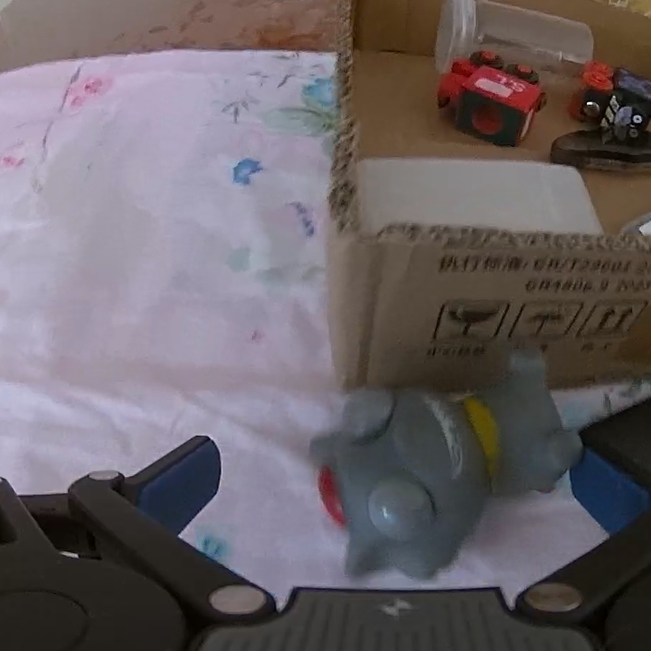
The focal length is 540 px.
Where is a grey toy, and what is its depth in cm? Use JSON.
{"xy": [415, 462], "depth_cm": 13.4}
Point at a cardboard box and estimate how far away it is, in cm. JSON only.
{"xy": [431, 307], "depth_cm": 14.7}
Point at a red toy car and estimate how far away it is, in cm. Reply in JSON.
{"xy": [495, 99], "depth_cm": 24.5}
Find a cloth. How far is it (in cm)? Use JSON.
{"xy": [75, 264], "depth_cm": 19.8}
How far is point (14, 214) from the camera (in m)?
0.21
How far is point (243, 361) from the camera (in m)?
0.19
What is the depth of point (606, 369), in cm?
18.8
